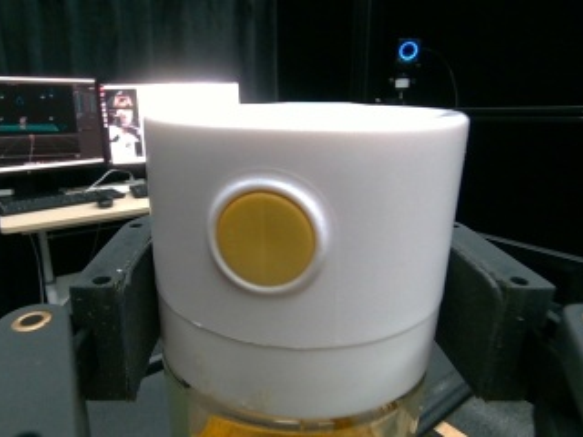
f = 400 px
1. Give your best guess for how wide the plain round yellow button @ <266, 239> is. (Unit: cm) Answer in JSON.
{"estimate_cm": 1.6}
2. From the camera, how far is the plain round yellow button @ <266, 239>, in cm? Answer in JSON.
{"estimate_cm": 6.0}
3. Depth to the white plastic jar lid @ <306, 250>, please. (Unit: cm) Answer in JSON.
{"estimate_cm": 5.9}
